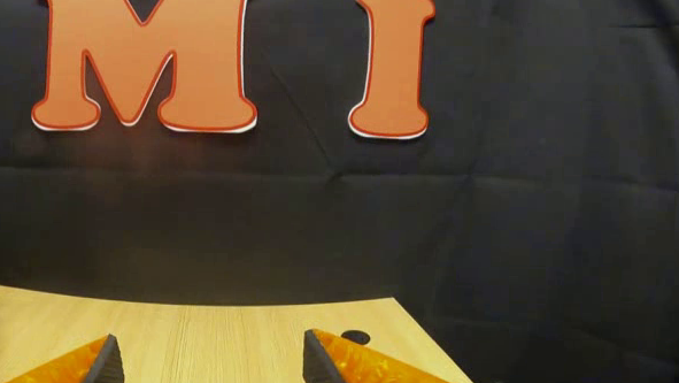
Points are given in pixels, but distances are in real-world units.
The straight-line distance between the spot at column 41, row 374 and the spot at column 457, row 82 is 0.719m.
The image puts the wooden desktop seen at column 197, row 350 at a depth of 0.510m.
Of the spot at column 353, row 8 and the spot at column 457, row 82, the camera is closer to the spot at column 353, row 8.
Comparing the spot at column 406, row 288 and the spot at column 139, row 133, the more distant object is the spot at column 406, row 288.
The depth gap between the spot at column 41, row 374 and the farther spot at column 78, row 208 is 0.408m.
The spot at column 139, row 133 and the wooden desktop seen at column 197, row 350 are 0.406m apart.
